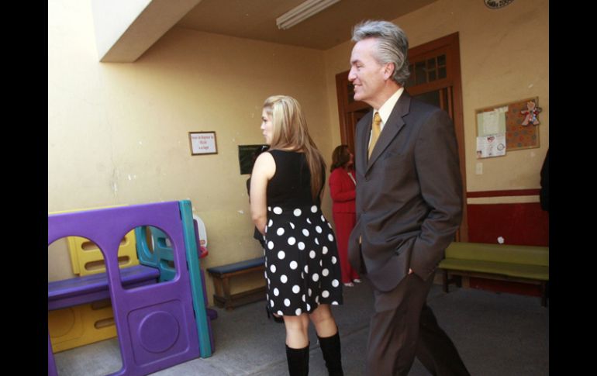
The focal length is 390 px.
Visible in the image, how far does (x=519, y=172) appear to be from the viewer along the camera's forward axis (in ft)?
12.8

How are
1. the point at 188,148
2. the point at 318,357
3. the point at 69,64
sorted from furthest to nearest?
the point at 188,148
the point at 69,64
the point at 318,357

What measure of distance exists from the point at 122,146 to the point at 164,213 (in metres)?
1.47

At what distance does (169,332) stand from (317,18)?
3.64 m

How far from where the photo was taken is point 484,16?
4000 mm

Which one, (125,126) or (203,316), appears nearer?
(203,316)

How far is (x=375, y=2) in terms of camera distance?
14.0 ft

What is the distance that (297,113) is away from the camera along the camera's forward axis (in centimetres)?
217

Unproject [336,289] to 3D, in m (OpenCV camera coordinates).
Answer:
(0.22, 0.58, 2.25)

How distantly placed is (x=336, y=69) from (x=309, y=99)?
23.5 inches

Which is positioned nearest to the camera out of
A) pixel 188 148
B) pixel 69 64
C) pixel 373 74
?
pixel 373 74

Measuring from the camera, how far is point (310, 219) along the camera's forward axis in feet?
7.25

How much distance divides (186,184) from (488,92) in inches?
132

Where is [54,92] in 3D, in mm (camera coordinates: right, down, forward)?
(-2262, -884, 3637)

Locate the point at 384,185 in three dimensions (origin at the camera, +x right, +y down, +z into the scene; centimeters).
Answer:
(35, -1, 158)

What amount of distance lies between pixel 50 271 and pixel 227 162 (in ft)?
6.84

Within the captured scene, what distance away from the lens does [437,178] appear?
149 cm

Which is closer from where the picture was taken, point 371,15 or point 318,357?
point 318,357

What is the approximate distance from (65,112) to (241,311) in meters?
2.63

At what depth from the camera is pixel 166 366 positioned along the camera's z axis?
9.53 feet

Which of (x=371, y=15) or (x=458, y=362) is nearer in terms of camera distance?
(x=458, y=362)

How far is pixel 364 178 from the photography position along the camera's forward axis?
1.71 metres

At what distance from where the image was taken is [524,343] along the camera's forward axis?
2.83 meters
